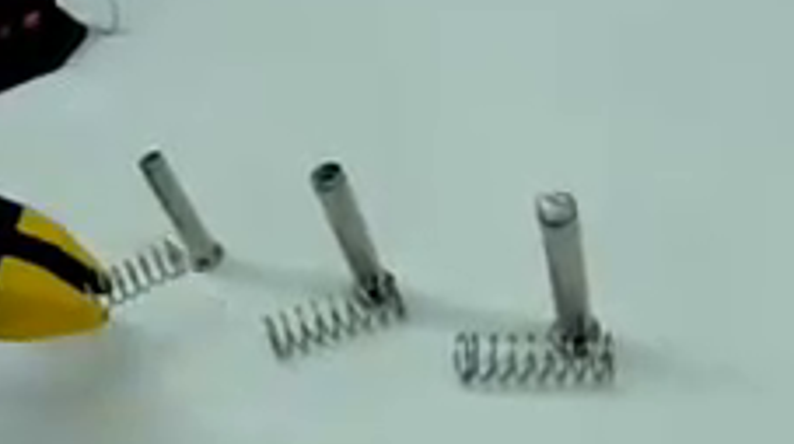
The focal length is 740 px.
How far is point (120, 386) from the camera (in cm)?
28.6
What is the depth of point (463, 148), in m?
0.326
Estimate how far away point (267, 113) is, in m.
0.410
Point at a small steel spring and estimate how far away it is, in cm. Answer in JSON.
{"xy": [494, 361], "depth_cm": 23.3}
